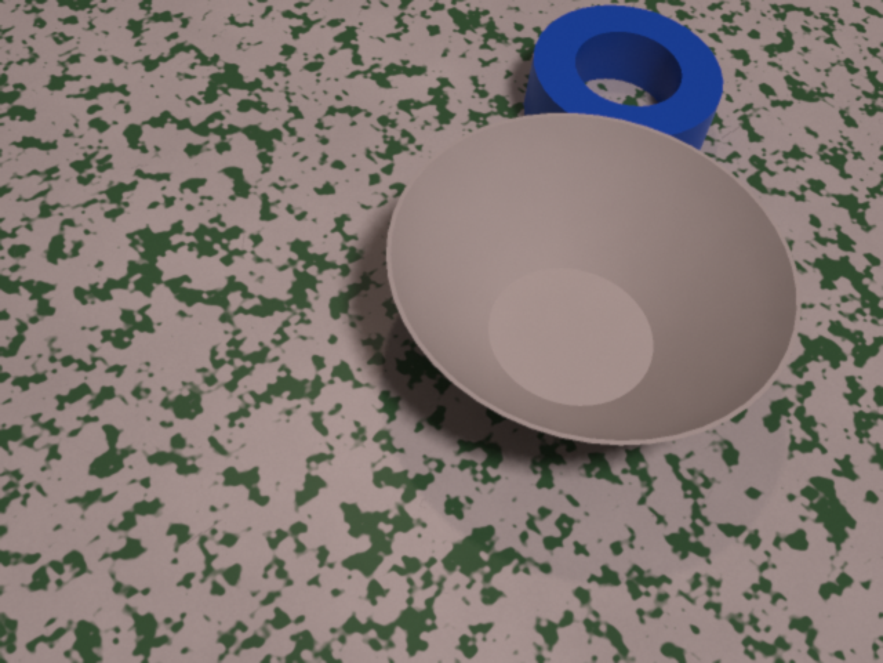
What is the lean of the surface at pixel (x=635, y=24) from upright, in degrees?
90 degrees.
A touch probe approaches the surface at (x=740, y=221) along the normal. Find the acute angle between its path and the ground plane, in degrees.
38 degrees.
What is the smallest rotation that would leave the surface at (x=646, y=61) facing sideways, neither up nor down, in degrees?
0 degrees.
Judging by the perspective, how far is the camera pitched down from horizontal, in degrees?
55 degrees.
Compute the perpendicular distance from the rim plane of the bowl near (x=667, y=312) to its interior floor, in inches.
1.2 inches.
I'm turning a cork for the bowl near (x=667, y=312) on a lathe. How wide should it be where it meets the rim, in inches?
3.9 inches.
